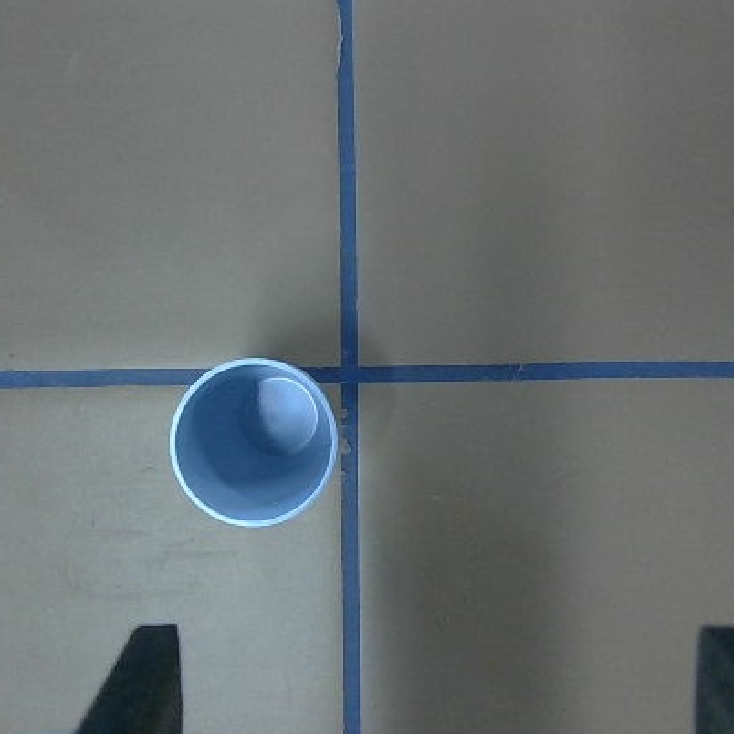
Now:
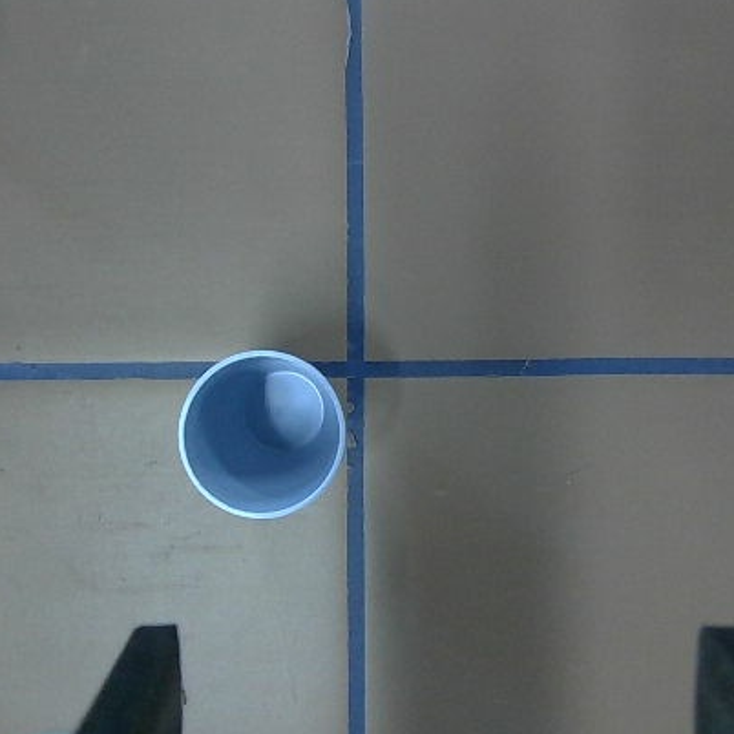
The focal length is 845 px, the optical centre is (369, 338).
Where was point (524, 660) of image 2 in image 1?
[520, 664]
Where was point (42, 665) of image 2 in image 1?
[38, 673]
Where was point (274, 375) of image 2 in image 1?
[268, 381]
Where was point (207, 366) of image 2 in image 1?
[200, 373]
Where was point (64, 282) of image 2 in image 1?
[57, 289]
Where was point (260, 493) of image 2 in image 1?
[253, 501]
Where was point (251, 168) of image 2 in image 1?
[243, 174]
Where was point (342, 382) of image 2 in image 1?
[336, 388]
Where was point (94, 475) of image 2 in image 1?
[87, 482]
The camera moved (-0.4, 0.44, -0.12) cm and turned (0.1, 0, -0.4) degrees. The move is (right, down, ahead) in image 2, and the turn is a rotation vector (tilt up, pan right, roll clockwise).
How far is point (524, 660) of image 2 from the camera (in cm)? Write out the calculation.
Same point in image 1: (520, 664)
Lens distortion: small
Corrected for the turn = (520, 664) rotated by (-0.1, 0, 0.4) degrees = (518, 667)
Parallax in y = 667 - 660 = 7 px, too small to triangulate
Estimated depth ≈ 50.4 cm
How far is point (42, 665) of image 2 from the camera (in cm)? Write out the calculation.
Same point in image 1: (38, 673)
Lens distortion: small
Corrected for the turn = (38, 673) rotated by (-0.1, 0, 0.4) degrees = (35, 672)
Parallax in x = 35 - 42 = -7 px, too small to triangulate
Estimated depth ≈ 50.2 cm
